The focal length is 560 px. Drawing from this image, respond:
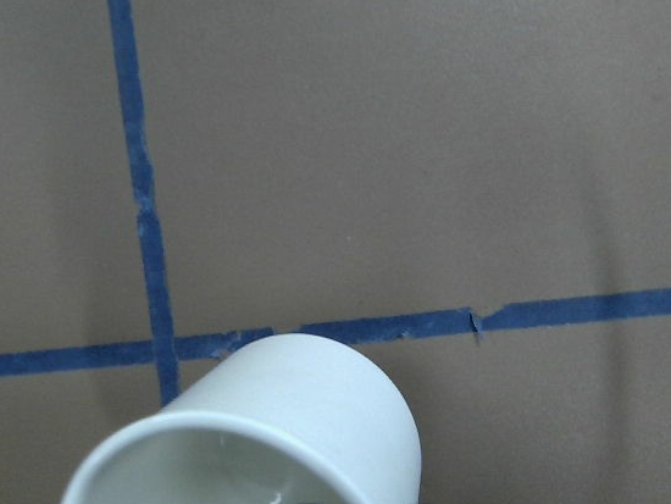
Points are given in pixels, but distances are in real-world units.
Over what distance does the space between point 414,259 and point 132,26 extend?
151mm

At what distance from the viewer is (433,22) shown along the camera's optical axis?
0.714ft

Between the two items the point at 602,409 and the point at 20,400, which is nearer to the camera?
the point at 602,409

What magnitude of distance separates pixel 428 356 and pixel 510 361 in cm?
3.1

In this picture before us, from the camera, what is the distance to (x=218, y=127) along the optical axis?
0.748 ft

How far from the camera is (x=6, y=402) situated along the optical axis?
24.2 cm

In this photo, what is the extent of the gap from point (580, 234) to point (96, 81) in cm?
20.4

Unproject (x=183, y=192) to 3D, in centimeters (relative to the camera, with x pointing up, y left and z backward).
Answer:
(2.5, 6.3, -23.0)

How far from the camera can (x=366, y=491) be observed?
149 mm

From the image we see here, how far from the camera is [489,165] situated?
0.218 m

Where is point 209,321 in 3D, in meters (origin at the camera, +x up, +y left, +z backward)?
(-0.029, 0.052, -0.231)

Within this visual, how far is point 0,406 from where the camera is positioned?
0.793 ft

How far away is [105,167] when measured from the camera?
0.765 ft

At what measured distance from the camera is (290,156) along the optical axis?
225mm

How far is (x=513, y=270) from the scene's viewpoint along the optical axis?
0.218 meters

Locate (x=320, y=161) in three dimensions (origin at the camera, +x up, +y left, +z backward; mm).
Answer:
(36, 6, -224)

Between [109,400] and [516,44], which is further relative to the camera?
[109,400]

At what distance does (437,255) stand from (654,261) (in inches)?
3.11

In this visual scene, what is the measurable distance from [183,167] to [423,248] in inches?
4.06

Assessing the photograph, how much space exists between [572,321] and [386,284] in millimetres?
71

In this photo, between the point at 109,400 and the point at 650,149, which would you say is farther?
the point at 109,400
